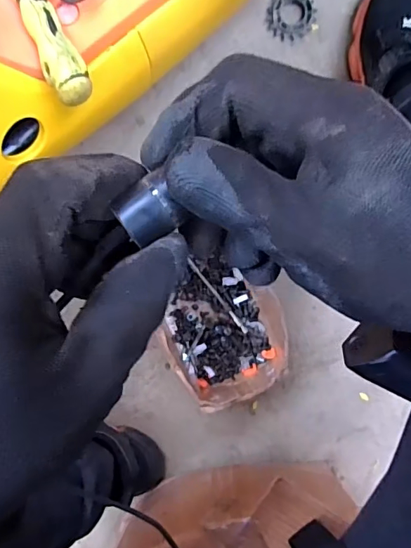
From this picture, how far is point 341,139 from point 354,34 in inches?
23.64

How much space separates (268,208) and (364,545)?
13.04 inches

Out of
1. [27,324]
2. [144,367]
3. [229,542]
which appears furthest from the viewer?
[144,367]

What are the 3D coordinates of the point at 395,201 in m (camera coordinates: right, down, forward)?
(0.058, -0.022, 0.150)

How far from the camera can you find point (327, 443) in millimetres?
651

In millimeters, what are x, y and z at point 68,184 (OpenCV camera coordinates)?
(-46, -29, 154)

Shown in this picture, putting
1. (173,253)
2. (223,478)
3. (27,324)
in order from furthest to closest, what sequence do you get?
1. (223,478)
2. (173,253)
3. (27,324)

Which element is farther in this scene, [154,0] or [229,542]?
[229,542]

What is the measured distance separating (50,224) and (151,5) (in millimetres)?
314

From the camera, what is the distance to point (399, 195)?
15.1 cm

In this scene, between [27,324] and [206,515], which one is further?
[206,515]

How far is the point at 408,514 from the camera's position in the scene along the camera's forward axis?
1.091 ft

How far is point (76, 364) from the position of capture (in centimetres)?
15.2

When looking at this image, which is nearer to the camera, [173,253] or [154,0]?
[173,253]

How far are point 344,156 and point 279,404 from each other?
54.8 cm

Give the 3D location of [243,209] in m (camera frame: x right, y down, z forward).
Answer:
(0.012, -0.021, 0.155)

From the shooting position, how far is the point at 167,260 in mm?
170

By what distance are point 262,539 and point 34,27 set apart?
49.7 cm

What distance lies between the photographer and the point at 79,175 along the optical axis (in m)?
0.158

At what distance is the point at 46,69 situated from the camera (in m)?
0.344

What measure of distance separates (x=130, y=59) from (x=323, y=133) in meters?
0.299

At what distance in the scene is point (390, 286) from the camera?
15.7 centimetres

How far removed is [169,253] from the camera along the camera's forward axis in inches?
6.70
